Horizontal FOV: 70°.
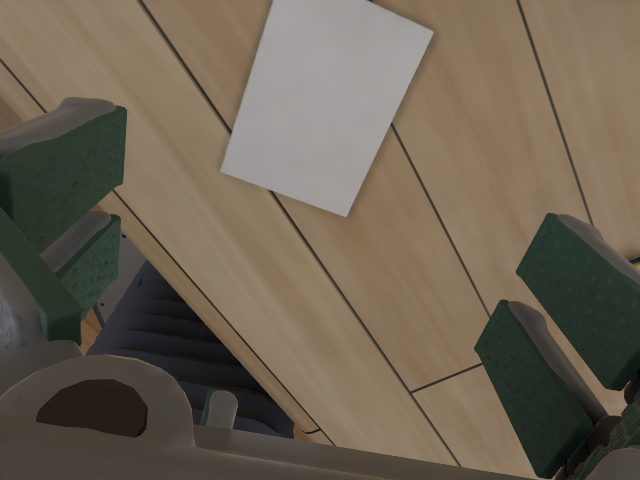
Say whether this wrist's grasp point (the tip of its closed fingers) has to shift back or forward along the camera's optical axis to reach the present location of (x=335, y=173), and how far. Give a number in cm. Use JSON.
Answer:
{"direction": "forward", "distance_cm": 20.0}

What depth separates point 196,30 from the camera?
286 millimetres

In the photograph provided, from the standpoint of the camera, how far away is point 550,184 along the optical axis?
0.34 m

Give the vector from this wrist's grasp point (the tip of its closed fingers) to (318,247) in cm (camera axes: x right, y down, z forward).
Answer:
(-0.3, 0.5, 23.3)

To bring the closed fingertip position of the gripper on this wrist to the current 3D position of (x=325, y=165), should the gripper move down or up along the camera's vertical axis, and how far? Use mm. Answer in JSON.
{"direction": "up", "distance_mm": 55}

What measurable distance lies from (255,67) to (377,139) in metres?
0.10

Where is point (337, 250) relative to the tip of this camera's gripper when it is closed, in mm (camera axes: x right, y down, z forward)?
(12, 7, 234)

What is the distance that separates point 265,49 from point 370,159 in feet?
0.33

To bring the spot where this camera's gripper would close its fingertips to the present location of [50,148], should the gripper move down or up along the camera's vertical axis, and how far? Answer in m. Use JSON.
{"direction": "up", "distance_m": 0.017}

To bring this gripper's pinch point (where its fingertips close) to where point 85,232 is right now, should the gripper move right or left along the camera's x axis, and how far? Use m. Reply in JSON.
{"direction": "left", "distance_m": 0.059}

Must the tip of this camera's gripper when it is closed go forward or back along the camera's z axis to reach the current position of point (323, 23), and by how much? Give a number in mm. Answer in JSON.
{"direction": "forward", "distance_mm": 153}

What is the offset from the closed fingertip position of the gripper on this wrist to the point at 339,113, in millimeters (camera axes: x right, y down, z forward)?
(12, -87, 179)

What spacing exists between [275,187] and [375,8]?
0.443ft

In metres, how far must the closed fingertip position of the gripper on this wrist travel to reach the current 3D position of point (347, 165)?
0.20

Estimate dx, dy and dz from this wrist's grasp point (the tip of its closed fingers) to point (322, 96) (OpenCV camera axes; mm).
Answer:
(0, -97, 174)

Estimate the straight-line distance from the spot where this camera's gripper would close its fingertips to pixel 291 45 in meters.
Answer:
0.20

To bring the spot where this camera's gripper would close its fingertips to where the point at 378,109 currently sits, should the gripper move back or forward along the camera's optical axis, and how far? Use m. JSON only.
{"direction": "forward", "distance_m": 0.178}

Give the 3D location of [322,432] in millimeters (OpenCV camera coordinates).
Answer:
(3, 198, 466)

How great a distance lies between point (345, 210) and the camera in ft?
1.13

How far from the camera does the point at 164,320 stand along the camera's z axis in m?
0.66
